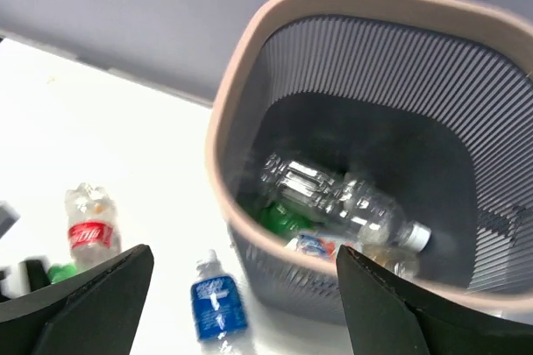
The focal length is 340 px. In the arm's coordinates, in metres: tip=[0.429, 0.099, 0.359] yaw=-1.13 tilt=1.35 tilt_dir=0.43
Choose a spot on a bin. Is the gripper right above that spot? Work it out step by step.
Bin: pixel (415, 91)
Where the gripper would land: (249, 343)
Gap right in the picture ≈ 0.164 m
Gap up in the picture ≈ 0.214 m
Picture right, in the arm's axes = (cos(yaw), sin(yaw)) = (cos(-1.13), sin(-1.13)) = (0.427, -0.904)
Picture up, in the arm's axes = (-sin(yaw), cos(yaw)) = (0.904, 0.427)
Move = gap right × picture right + gap up × picture up = 0.164 × (0.427, -0.904) + 0.214 × (0.904, 0.427) = (0.263, -0.057) m
Target = tip + move = (0.429, 0.099) + (0.263, -0.057) = (0.692, 0.042) m
Distance to move = √(0.263² + (-0.057)²) = 0.269 m
Lined up (within 0.02 m)? 0.269 ≥ 0.02, so no
